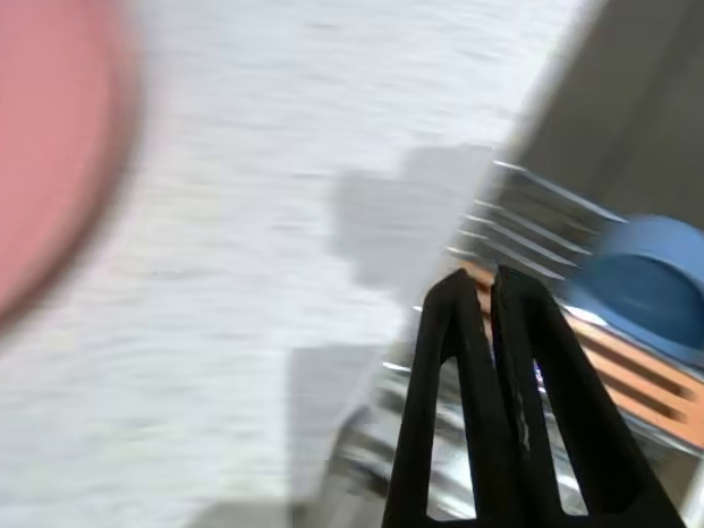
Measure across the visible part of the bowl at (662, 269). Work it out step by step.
Physical size ≈ 8.8 cm
Edges: (628, 335), (687, 223)
Apparent size = sqrt((687 - 628)^2 + (335 - 223)^2) = 127 px
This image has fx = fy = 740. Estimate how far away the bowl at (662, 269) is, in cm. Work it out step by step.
Depth = focal length * physical size / apparent size = 740 * 8.8 / 127 = 51.3 cm
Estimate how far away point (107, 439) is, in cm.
22.5
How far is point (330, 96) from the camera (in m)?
0.26
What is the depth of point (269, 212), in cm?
24.7
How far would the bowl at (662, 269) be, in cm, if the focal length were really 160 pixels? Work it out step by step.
Depth = focal length * physical size / apparent size = 160 * 8.8 / 127 = 11.1 cm
